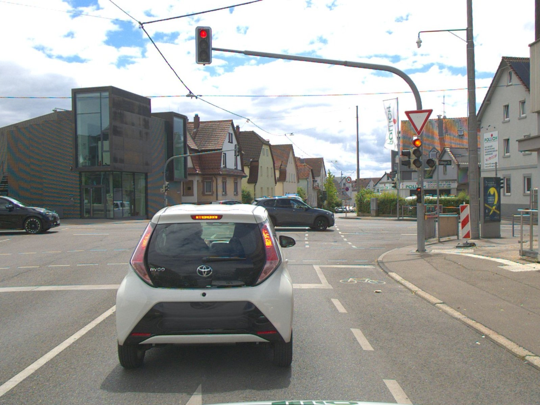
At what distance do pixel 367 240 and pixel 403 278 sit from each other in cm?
1124

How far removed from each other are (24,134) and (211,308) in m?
48.7

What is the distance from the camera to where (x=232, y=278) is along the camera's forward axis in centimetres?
476

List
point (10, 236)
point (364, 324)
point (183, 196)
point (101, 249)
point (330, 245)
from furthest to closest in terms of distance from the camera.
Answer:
1. point (183, 196)
2. point (10, 236)
3. point (330, 245)
4. point (101, 249)
5. point (364, 324)

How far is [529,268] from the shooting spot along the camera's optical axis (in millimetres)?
10983

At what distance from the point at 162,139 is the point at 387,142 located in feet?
71.6

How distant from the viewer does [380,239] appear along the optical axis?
75.1 ft

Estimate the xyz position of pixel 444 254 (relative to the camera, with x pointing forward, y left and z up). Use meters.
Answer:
(14.44, -4.66, -1.32)

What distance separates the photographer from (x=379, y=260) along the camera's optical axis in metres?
14.1

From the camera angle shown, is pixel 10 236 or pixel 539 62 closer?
pixel 539 62

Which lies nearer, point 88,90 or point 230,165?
point 88,90

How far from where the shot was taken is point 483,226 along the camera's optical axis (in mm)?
23829

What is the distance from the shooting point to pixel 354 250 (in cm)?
1718

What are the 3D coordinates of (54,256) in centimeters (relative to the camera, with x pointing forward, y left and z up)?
(1619, 631, -150)

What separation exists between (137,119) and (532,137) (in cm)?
3835

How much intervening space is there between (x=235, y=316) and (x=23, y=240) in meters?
20.4

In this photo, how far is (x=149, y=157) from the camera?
154 feet

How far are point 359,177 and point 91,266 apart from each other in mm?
46531

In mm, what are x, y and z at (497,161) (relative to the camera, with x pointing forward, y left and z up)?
(39807, -16808, 2877)

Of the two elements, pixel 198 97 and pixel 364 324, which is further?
pixel 198 97

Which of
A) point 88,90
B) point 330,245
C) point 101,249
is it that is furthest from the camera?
point 88,90

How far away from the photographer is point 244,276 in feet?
15.9

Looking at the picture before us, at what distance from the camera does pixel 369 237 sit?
2376 centimetres
